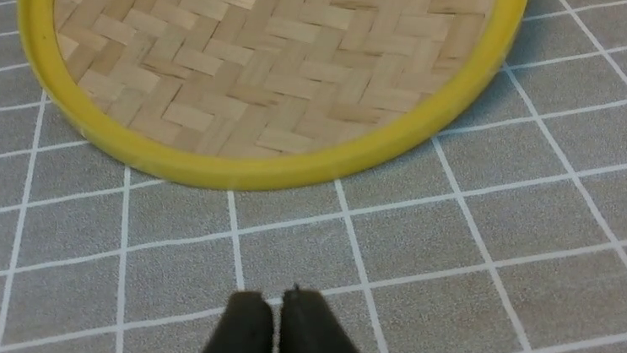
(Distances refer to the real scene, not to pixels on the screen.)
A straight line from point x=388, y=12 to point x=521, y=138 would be 9 cm long.
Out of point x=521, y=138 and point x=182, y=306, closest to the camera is point x=182, y=306.
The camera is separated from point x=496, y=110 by 36 cm.
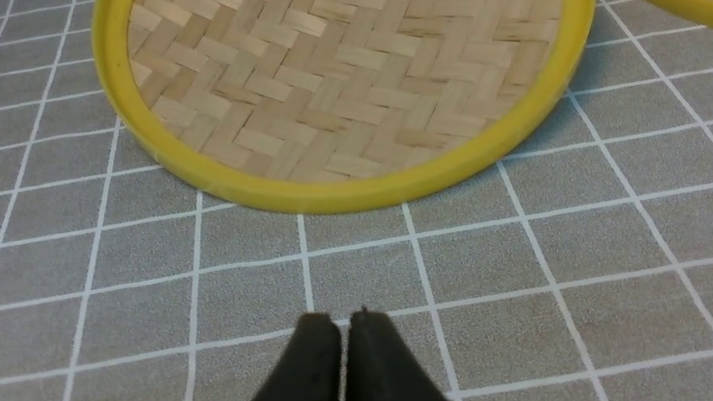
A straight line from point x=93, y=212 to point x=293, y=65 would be 13 cm long.
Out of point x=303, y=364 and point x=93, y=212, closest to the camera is point x=303, y=364.
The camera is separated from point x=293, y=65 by 39 cm.
